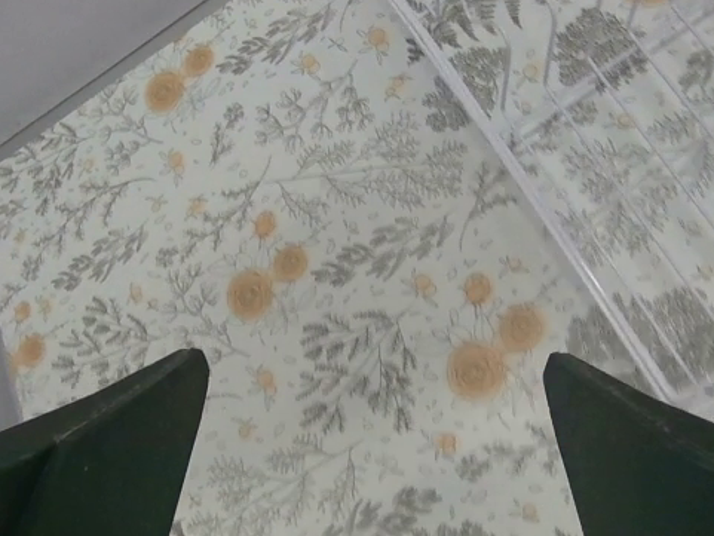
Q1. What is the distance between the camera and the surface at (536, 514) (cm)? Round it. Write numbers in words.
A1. Thirty-five centimetres.

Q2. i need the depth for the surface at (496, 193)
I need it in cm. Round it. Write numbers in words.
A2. Forty centimetres.

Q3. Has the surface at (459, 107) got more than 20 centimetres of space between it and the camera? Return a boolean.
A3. True

